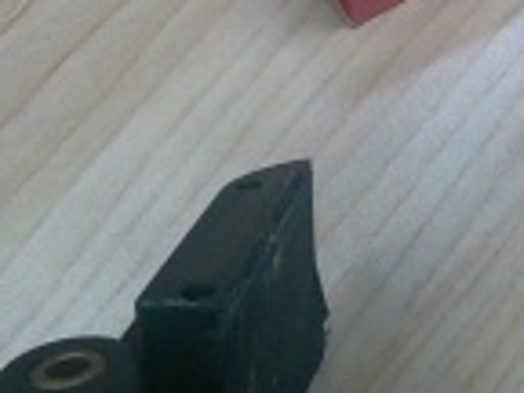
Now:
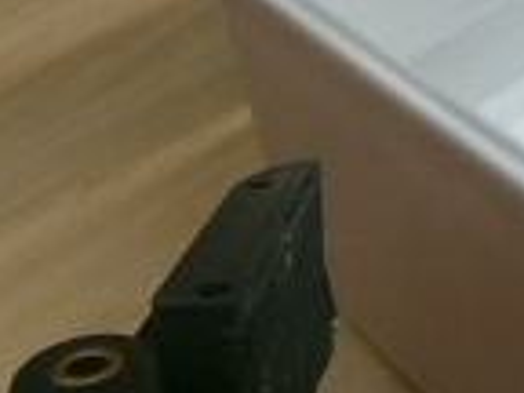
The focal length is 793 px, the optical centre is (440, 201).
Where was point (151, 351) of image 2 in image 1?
on the gripper
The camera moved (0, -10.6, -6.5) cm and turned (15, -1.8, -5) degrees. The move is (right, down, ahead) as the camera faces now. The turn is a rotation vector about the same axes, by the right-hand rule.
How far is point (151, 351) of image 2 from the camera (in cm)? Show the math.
Same point in image 1: it moves with the camera, so can't triangulate
Depth ≈ 7.1 cm
